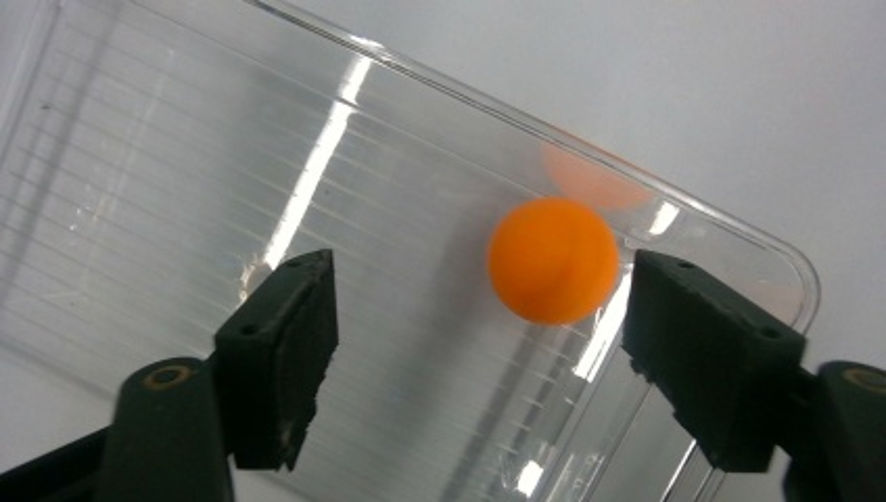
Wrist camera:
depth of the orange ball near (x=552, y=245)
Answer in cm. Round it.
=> ~13cm
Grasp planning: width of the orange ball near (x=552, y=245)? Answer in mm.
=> ~38mm
